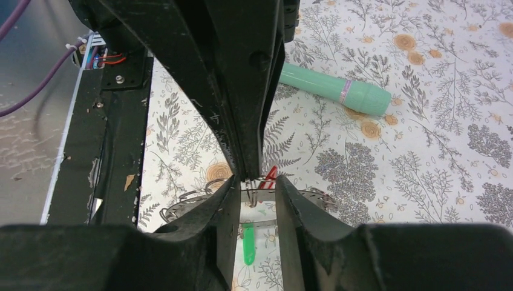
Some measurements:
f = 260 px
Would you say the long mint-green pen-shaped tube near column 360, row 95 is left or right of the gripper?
right

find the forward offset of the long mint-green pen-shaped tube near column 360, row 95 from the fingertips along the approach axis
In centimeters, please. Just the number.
22.4

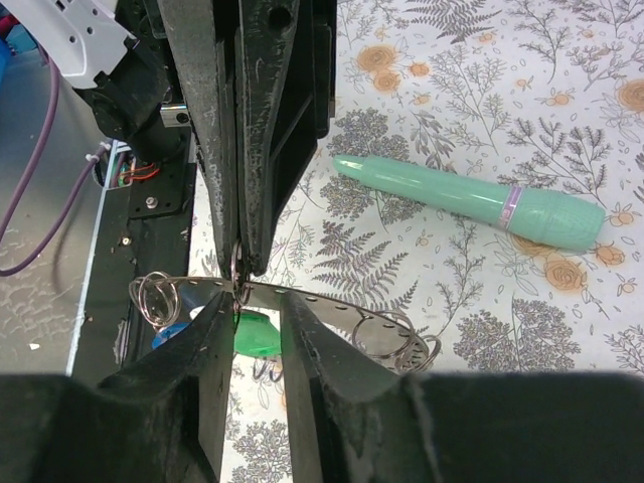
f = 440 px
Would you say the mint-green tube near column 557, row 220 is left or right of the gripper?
right

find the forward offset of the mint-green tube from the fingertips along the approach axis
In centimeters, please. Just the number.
15.6

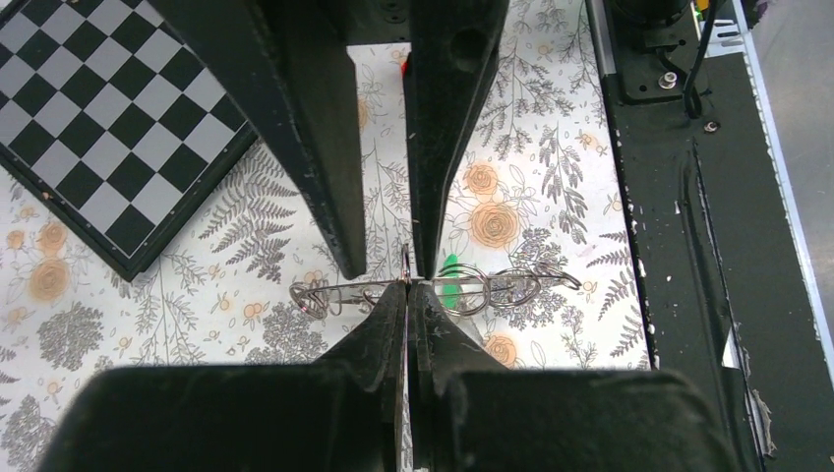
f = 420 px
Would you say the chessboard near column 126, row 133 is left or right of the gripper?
left

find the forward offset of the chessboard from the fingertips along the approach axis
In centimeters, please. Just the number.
24.6

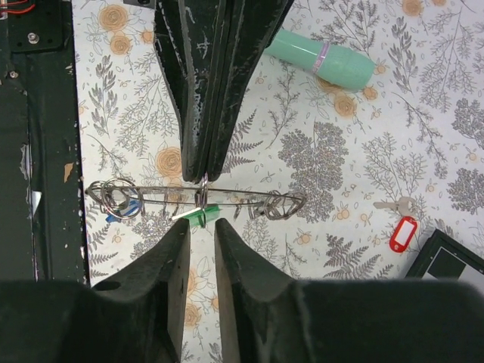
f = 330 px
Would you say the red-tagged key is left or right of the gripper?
right

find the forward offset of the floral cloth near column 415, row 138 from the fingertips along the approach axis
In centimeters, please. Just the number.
23.9

